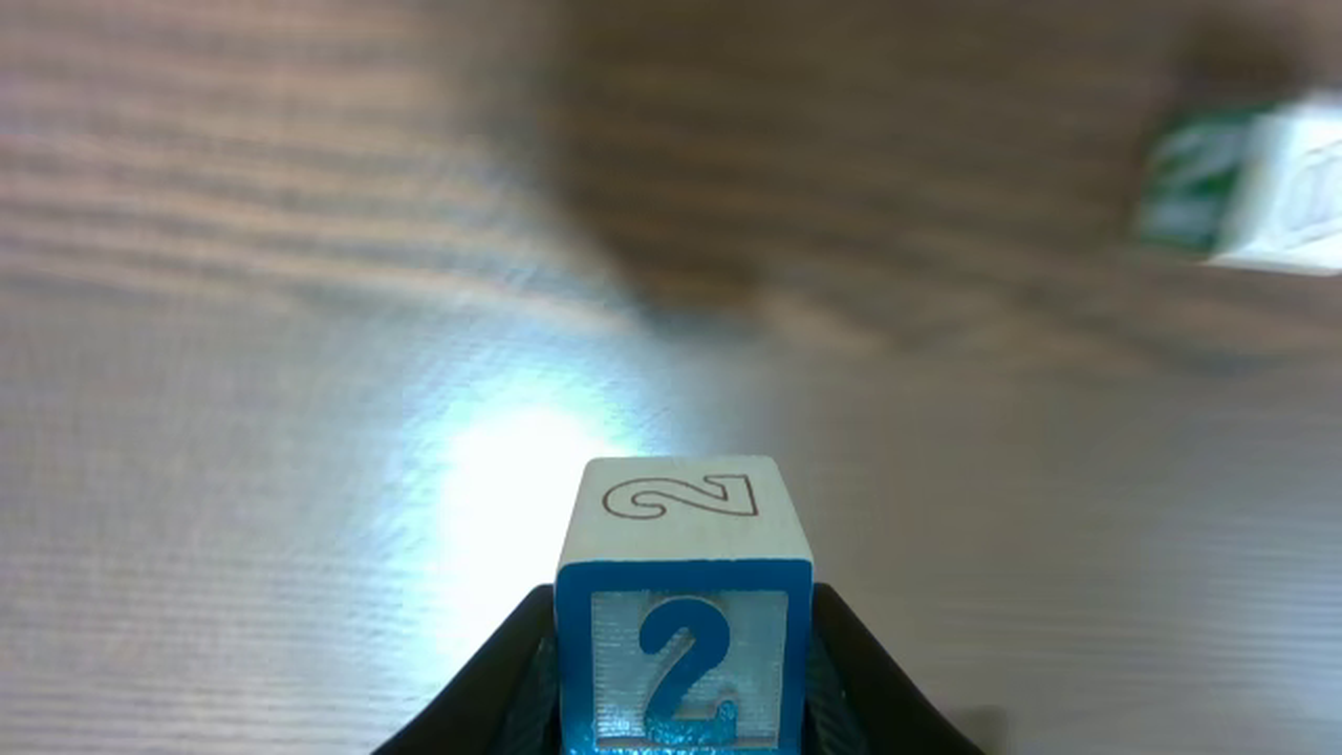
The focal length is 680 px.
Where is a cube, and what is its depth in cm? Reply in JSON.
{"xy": [1242, 196], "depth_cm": 14.5}
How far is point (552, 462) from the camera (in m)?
0.174
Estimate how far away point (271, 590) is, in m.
0.179
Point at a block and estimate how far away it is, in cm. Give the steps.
Pixel: (686, 577)
Endpoints: (556, 606), (810, 606)
Span in pixels = 810 − 556 = 254 px
Actual span ≈ 2.9 cm
Distance = focal length × actual span ÷ span in pixels = 680 × 2.9 ÷ 254 = 7.8 cm
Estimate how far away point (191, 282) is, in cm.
15.6
